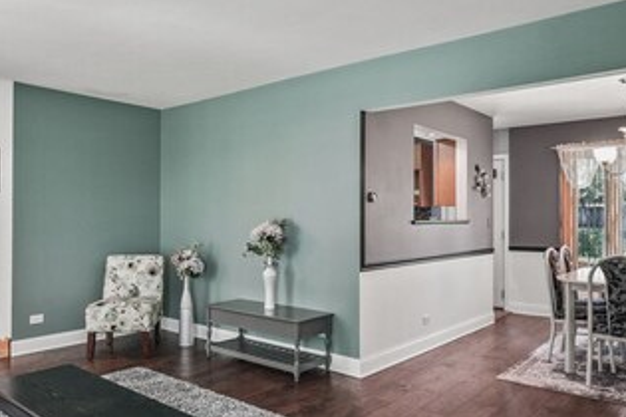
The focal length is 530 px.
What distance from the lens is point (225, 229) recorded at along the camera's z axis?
5326 millimetres

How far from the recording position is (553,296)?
4.75 m

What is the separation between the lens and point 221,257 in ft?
17.6

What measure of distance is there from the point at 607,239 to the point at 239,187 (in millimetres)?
4593

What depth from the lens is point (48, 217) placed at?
492 centimetres

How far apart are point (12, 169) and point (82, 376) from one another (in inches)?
109

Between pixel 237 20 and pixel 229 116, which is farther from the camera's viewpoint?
pixel 229 116

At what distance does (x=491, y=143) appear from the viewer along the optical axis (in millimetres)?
6905

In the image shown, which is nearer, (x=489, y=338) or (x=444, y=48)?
(x=444, y=48)

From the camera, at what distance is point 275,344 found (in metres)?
4.85

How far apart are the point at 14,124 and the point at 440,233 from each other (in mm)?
4275

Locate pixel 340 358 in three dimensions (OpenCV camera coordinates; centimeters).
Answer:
(22, 125, 439)

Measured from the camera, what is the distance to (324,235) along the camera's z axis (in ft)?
15.0

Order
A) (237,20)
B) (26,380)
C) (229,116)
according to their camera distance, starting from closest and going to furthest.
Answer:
(26,380) < (237,20) < (229,116)

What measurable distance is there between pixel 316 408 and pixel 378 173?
6.72 ft

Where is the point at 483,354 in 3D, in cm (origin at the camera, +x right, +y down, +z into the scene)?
(157, 136, 499)

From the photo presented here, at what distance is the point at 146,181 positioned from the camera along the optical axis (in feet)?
19.1

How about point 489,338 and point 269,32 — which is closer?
point 269,32

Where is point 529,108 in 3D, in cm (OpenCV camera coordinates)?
(242, -112, 612)

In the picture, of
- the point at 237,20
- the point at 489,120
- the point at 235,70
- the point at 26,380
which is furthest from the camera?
the point at 489,120

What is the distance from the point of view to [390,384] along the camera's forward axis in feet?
13.4

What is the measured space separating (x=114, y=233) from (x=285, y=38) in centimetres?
302

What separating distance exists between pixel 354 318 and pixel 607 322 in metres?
1.92
